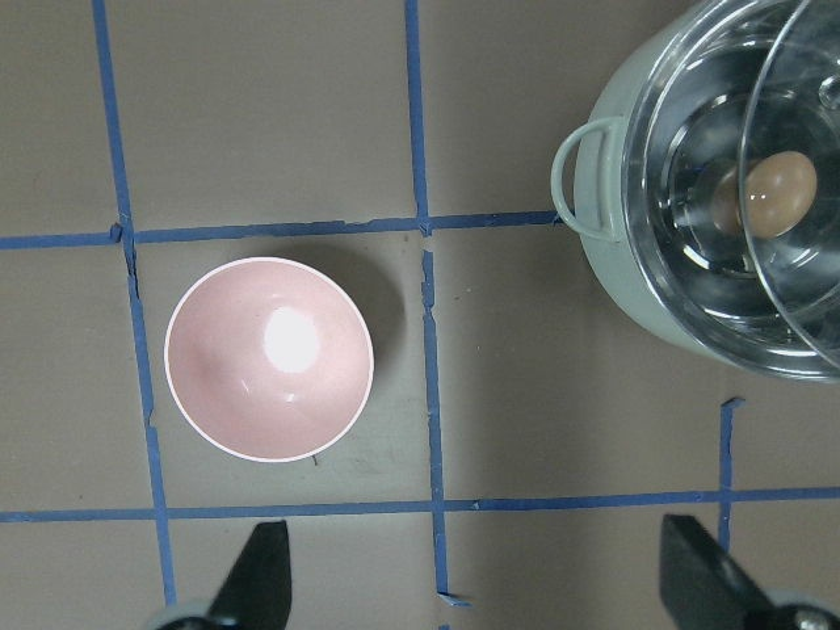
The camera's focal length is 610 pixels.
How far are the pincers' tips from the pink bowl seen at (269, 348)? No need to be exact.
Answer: 36 centimetres
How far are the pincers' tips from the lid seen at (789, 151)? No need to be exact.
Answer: 37 centimetres
